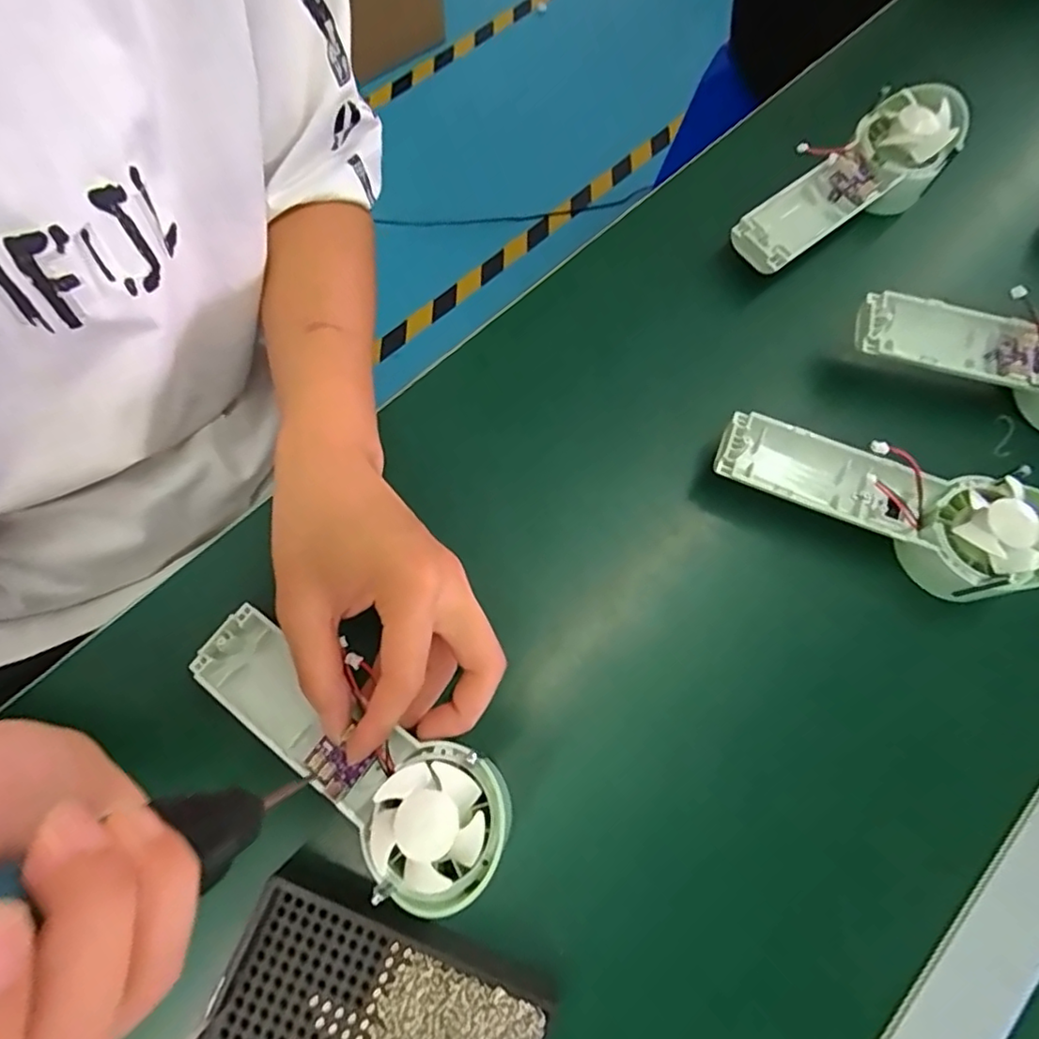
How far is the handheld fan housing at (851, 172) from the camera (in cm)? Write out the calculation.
Edges: (732, 245), (970, 111)
Physical size ~ 18.2 cm
Size in pixels = sqrt((970 - 732)**2 + (245 - 111)**2) = 273 px
Focal length ~ 580 px
Distance from the camera = focal length * physical size / size in pixels = 580 * 18.2 / 273 = 38.7 cm
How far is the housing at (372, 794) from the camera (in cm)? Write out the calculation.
Edges: (189, 670), (497, 869)
Physical size ~ 17.1 cm
Size in pixels = sqrt((497 - 189)**2 + (869 - 670)**2) = 367 px
Distance from the camera = focal length * physical size / size in pixels = 580 * 17.1 / 367 = 27.0 cm
